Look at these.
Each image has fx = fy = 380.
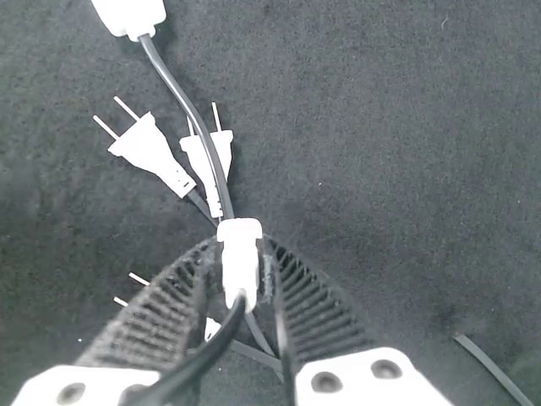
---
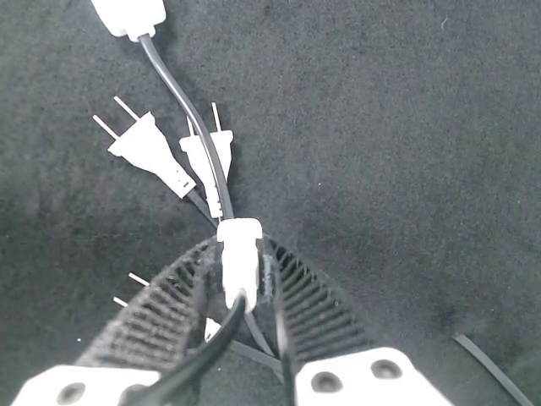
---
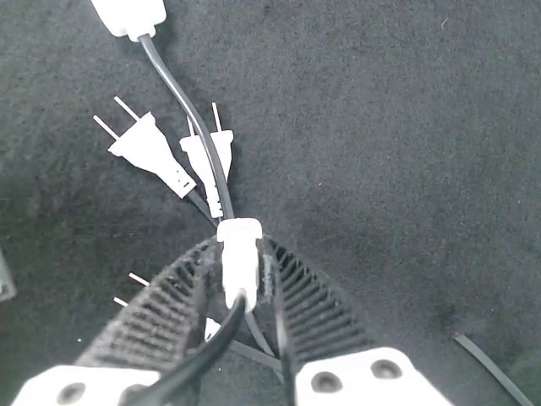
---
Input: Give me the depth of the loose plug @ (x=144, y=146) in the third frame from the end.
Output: around 17.1 centimetres
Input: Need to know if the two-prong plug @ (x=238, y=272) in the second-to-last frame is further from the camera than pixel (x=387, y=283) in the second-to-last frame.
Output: no
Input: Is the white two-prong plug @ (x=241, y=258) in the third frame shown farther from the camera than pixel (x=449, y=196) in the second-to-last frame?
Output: no
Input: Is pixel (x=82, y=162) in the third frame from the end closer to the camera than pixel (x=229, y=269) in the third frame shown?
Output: no
